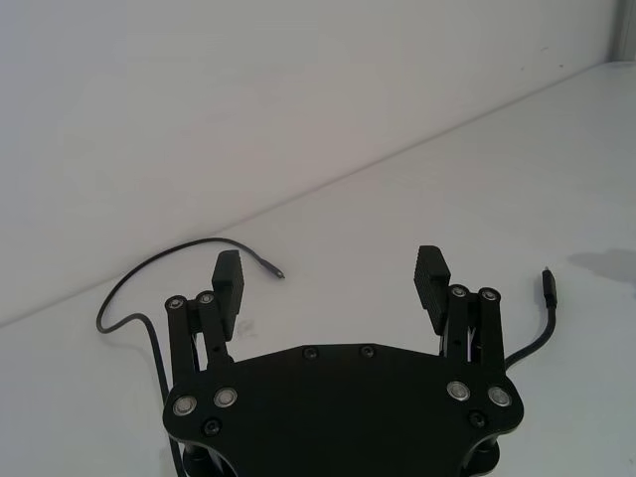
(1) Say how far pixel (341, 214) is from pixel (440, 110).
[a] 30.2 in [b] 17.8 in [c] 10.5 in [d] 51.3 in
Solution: [c] 10.5 in
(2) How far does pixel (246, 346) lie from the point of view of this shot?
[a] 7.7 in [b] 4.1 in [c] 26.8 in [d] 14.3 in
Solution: [d] 14.3 in
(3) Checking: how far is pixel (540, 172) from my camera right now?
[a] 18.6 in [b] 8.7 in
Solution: [a] 18.6 in
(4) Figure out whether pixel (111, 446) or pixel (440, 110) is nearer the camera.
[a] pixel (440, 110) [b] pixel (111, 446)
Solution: [b] pixel (111, 446)
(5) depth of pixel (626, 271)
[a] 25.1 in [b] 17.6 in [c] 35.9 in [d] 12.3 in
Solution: [d] 12.3 in
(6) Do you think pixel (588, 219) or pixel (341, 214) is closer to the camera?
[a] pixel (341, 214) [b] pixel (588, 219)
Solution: [b] pixel (588, 219)
